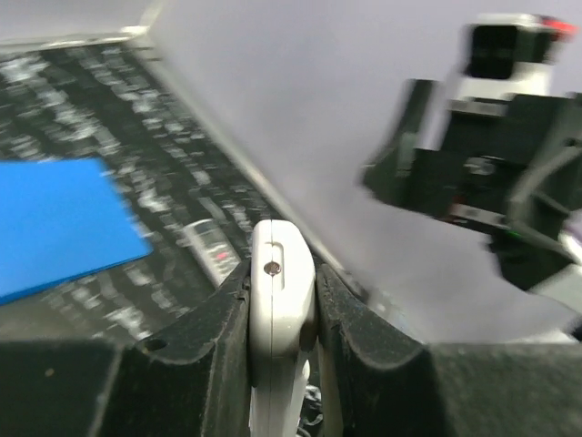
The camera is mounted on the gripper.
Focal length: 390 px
(1) Which one's further back, the point at (430, 31) or the point at (475, 33)?
Solution: point at (430, 31)
(2) Which one's further back, the point at (413, 100) or the point at (54, 230)?
Solution: point at (54, 230)
(3) Which one's further back, the point at (277, 111) or the point at (476, 71)?
Solution: point at (277, 111)
